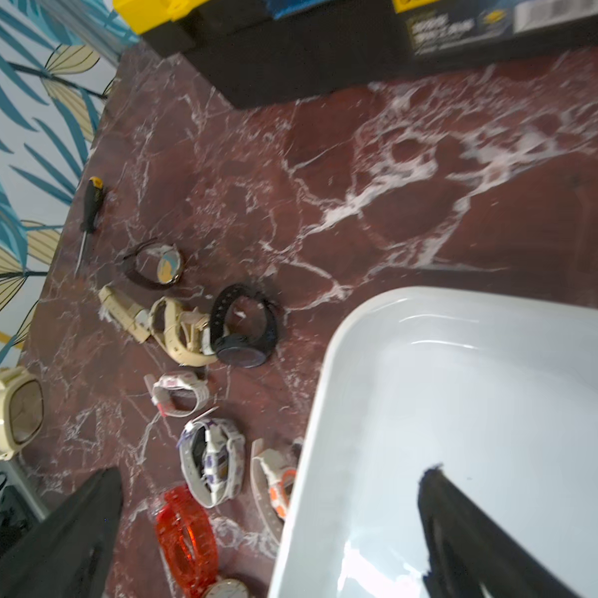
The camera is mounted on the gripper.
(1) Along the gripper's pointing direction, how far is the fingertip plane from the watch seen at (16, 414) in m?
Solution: 0.063
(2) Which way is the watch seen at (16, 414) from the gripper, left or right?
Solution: left
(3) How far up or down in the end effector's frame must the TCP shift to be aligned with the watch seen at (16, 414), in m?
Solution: 0.039 down
